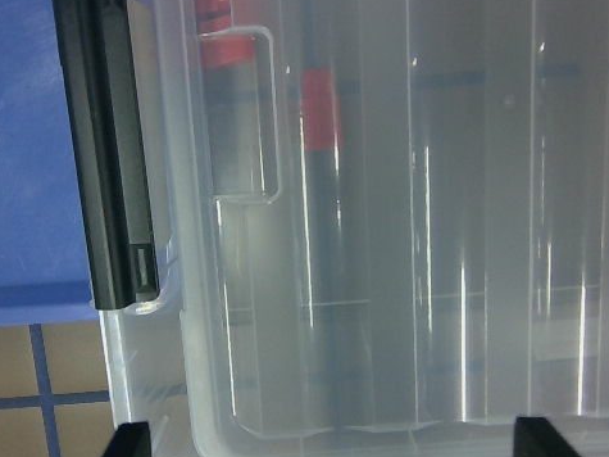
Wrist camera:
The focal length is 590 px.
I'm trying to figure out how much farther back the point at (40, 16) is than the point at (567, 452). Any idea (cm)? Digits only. 30.5
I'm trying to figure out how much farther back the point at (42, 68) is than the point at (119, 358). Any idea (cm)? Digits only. 13.0
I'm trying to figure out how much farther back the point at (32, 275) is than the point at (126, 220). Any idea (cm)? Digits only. 17.1
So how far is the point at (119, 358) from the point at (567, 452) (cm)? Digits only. 23.9
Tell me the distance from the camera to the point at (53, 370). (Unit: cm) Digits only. 48.9
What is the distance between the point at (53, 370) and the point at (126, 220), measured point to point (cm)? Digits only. 25.5
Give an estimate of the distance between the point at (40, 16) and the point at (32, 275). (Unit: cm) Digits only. 20.0
